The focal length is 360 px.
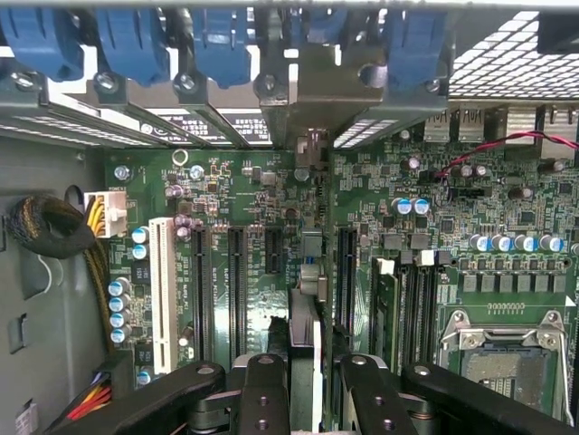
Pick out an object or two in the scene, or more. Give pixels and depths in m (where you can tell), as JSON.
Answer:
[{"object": "CPU socket", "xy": [502, 358], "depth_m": 0.208}, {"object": "gpu", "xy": [306, 314]}]

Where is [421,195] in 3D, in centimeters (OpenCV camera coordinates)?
(7.4, -1.5, 20.0)

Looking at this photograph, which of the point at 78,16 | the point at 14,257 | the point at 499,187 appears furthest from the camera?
the point at 499,187

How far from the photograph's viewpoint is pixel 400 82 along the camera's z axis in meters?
0.084

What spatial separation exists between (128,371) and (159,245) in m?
0.075

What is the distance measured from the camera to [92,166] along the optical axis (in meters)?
0.195

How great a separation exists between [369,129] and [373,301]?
0.377 ft

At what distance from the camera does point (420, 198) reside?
19.5cm

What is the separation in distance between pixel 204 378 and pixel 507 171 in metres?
0.192

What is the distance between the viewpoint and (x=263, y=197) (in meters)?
0.199

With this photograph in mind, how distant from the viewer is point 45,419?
0.531ft

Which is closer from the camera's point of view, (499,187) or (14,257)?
(14,257)

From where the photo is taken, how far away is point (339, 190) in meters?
0.199

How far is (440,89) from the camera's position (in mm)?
88

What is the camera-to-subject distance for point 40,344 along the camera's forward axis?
0.158 meters

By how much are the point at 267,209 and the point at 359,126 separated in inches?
3.63

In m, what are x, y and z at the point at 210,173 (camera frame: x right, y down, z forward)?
(-0.044, -0.027, 0.198)

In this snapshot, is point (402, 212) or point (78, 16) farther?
point (402, 212)
